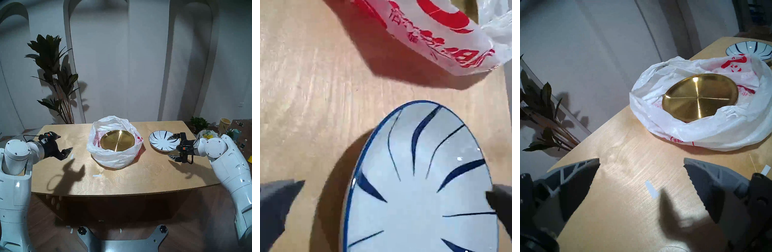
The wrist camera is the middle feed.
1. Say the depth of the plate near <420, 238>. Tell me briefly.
26.0 centimetres or so.
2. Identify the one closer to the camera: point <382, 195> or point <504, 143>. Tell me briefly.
Point <382, 195>, by the look of it.
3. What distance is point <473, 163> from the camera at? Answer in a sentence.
It's roughly 30.4 centimetres from the lens.
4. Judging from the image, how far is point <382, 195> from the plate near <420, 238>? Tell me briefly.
Approximately 6.2 centimetres.
